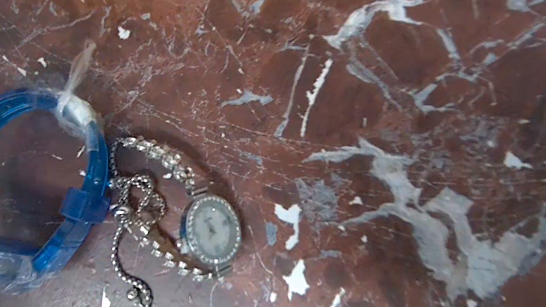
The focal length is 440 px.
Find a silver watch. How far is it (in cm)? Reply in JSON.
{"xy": [212, 233], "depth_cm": 17.2}
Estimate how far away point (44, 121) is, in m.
0.21
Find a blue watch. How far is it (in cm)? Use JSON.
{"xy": [17, 193], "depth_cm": 20.3}
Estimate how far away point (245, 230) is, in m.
0.18
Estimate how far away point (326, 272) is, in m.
0.17
